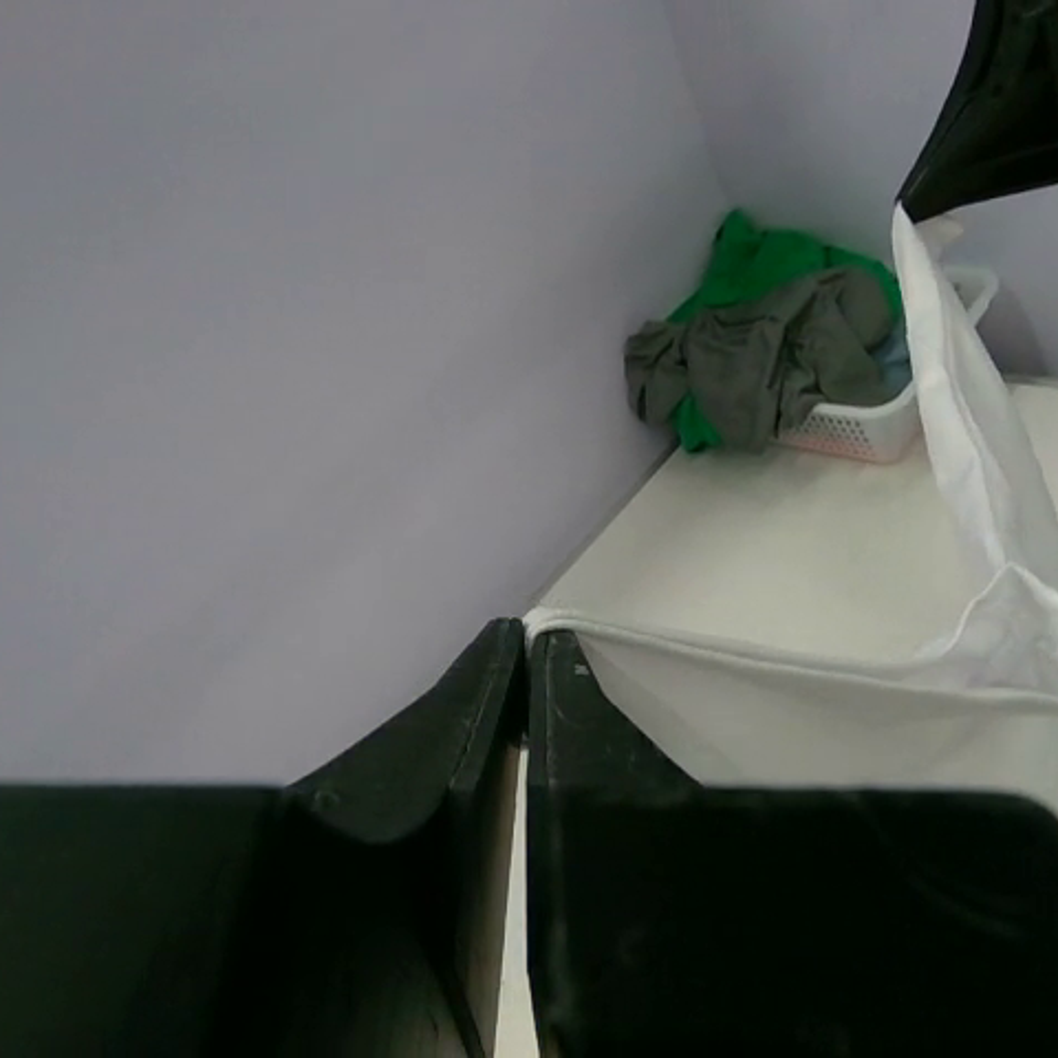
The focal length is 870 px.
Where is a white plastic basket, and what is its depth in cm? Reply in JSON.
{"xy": [871, 435], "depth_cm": 89.2}
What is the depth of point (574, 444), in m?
1.050
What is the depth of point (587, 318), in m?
1.018
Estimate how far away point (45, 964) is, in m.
0.030
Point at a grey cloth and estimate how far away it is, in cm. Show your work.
Pixel: (759, 362)
Opposite edges: (632, 408), (892, 329)
Size in the image = sqrt((892 - 632)^2 + (408 - 329)^2) = 272 px
True size: about 31.4 cm
Distance from the camera = focal length * true size / size in the image = 870 * 31.4 / 272 = 100.4 cm
